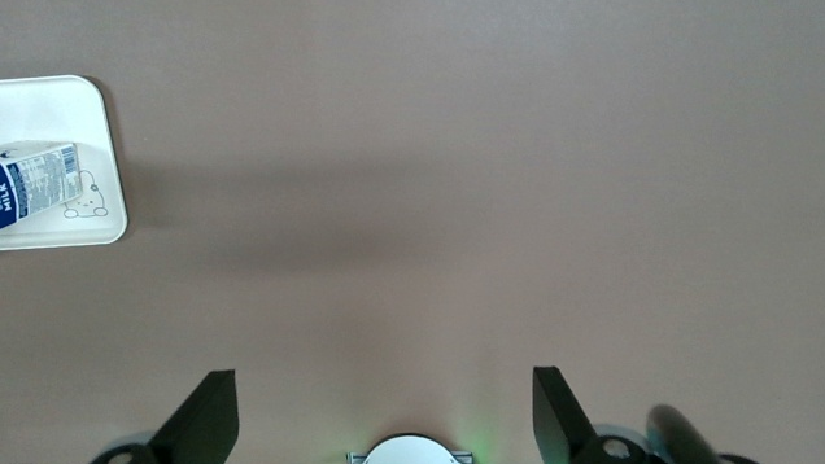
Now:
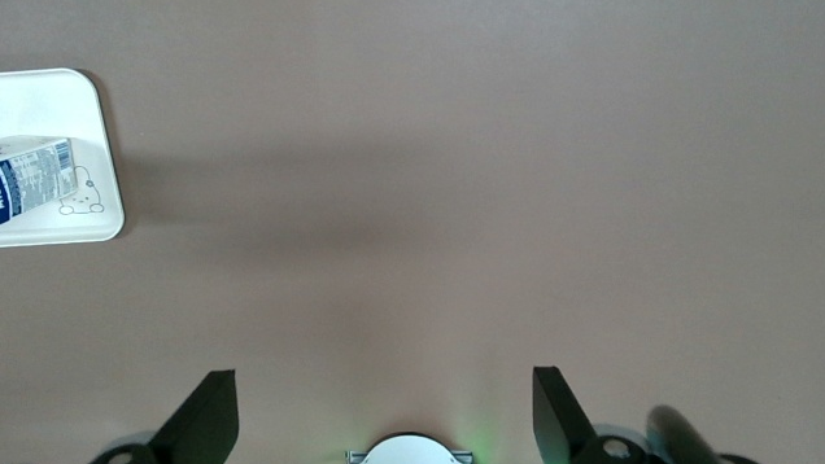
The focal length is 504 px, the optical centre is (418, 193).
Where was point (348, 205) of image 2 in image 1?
[346, 207]
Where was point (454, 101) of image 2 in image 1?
[450, 104]
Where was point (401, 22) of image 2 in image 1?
[397, 27]
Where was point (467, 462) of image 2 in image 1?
[467, 462]
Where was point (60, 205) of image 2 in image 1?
[65, 208]
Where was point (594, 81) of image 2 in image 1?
[586, 82]
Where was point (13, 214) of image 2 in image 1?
[20, 216]
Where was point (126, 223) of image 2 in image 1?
[129, 227]
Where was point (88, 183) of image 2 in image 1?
[93, 187]
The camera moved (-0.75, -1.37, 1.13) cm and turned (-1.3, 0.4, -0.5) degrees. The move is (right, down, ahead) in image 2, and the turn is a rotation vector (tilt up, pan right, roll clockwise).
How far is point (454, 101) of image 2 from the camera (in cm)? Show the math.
In image 1: (450, 104)
Lens distortion: small
With the camera's turn undone = (450, 104) rotated by (1.3, -0.4, 0.5) degrees = (447, 92)
Disparity in y = 92 − 101 = -9 px, too small to triangulate
Depth ≈ 60.4 cm
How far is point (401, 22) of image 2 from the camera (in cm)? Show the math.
In image 1: (397, 27)
Lens distortion: small
With the camera's turn undone = (397, 27) rotated by (1.3, -0.4, 0.5) degrees = (395, 14)
Disparity in y = 14 − 22 = -8 px, too small to triangulate
Depth ≈ 58.2 cm
